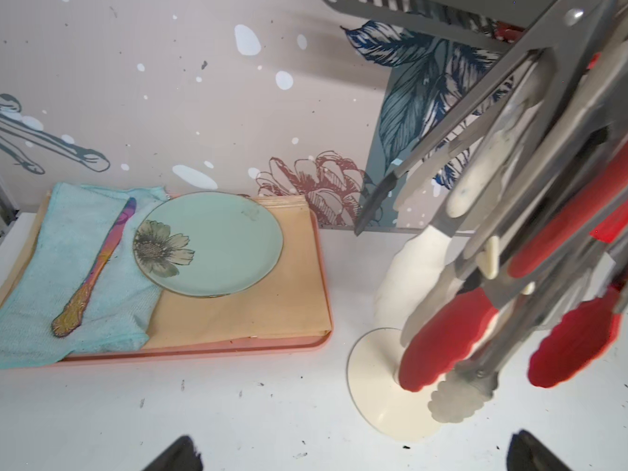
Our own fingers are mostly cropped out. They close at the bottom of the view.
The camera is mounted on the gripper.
Question: For the next grasp on the blue cloth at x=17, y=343, shift left or shift right?
Answer: left

Question: What's the forward offset of the blue cloth from the fingertips along the tool axis, in inches? Leave out the unit.
Answer: 7.7

Question: Looking at the image, how far left or right of the fingertips is the pale green flowered plate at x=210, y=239, in inches? Leave out the unit. Positive means right.
Answer: -8.0

Question: What's the along-axis gap between the gripper tips and the pale green flowered plate, in inches? Leave out the unit.
Answer: 14.9

